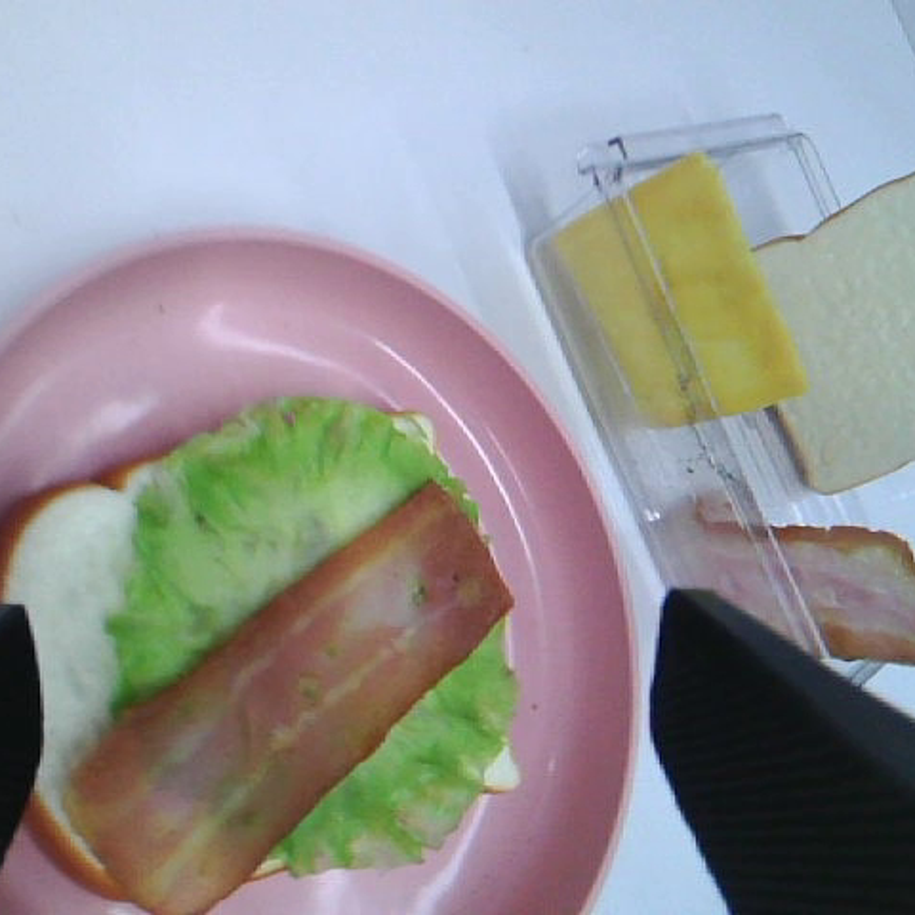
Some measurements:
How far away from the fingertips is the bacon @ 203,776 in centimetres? 10.5cm
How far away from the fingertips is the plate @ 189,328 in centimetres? 15.5cm
